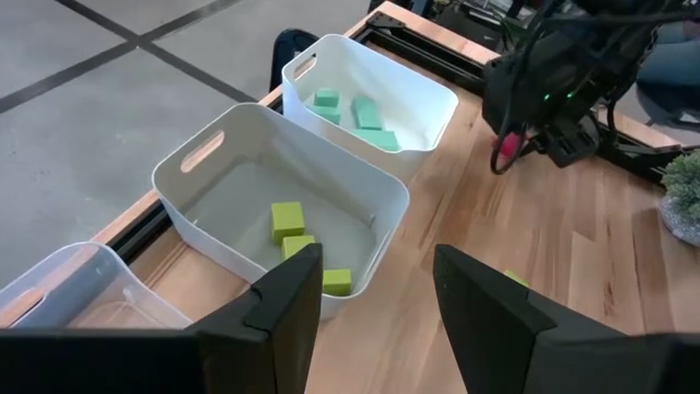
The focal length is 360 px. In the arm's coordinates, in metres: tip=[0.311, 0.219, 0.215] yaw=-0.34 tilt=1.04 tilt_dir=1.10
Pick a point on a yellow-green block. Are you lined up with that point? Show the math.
Yellow-green block: at (288, 213)
Where the gripper would land if it went straight down: below the image
Error right in the image ~ -0.034 m
Error up in the image ~ 0.156 m
Image right, in the arm's axes = (cos(yaw), sin(yaw)) = (cos(-0.34), sin(-0.34)) = (0.943, -0.333)
Image up, in the arm's axes = (-sin(yaw), cos(yaw)) = (0.333, 0.943)
Move = error right * image right + error up * image up = -0.034 * (0.943, -0.333) + 0.156 * (0.333, 0.943) = (0.020, 0.158) m
New position = tip + move = (0.311, 0.219) + (0.020, 0.158) = (0.331, 0.377) m
Length of the move = sqrt(0.020**2 + 0.158**2) = 0.159 m
Lined up (within 0.02 m)? 0.159 >= 0.02, so no
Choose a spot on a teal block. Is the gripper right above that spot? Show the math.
Teal block: at (363, 107)
Where the gripper would land if it went straight down: below the image
Error right in the image ~ 0.049 m
Error up in the image ~ 0.361 m
Image right, in the arm's axes = (cos(yaw), sin(yaw)) = (cos(-0.34), sin(-0.34)) = (0.943, -0.333)
Image up, in the arm's axes = (-sin(yaw), cos(yaw)) = (0.333, 0.943)
Move = error right * image right + error up * image up = 0.049 * (0.943, -0.333) + 0.361 * (0.333, 0.943) = (0.166, 0.324) m
New position = tip + move = (0.311, 0.219) + (0.166, 0.324) = (0.477, 0.543) m
Length of the move = sqrt(0.166**2 + 0.324**2) = 0.364 m
Lined up (within 0.02 m)? 0.364 >= 0.02, so no
